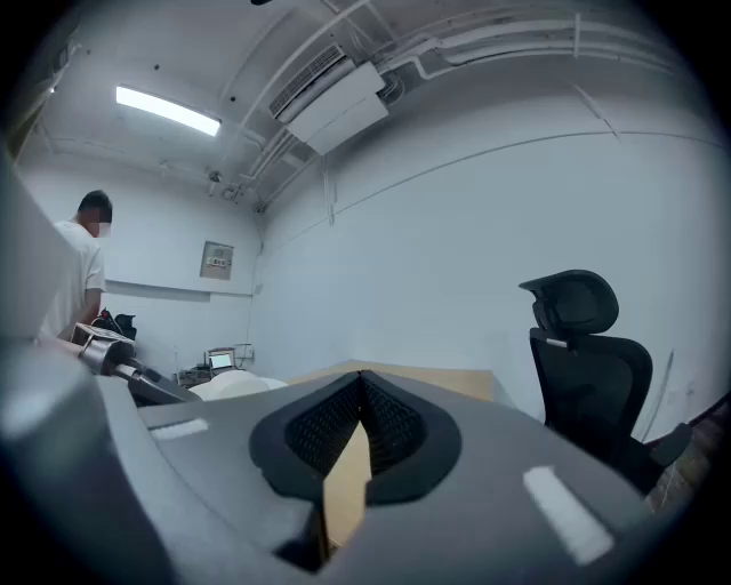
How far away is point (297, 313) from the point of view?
5.962 feet

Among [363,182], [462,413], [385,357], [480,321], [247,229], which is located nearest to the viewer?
[462,413]

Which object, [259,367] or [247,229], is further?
[247,229]

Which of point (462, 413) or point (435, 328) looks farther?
point (435, 328)

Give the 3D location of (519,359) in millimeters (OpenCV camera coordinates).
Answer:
(777, 355, 660)

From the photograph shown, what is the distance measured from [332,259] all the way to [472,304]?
47.19 inches

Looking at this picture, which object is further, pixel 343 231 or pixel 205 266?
pixel 205 266

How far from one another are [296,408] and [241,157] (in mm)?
3212

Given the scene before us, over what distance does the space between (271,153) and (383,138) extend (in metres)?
1.483

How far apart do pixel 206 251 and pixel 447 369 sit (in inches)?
138.82

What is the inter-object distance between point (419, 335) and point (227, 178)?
11.619 feet

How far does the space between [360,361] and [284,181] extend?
9.974ft

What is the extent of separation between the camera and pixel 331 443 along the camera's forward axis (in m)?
0.074

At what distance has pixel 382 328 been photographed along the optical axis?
1.169m

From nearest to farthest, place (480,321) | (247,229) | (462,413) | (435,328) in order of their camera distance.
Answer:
(462,413), (480,321), (435,328), (247,229)

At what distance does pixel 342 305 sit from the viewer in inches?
56.14

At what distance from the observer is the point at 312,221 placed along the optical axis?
191.0cm

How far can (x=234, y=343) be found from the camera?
244.7 centimetres

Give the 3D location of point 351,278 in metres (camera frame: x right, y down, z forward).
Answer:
(-0.109, -0.087, 1.412)

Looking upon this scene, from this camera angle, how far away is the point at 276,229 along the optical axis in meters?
2.491

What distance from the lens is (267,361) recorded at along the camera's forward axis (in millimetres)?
2125

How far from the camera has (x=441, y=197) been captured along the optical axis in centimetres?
103.2

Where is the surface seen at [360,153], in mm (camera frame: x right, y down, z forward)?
(-44, -1471, 1601)
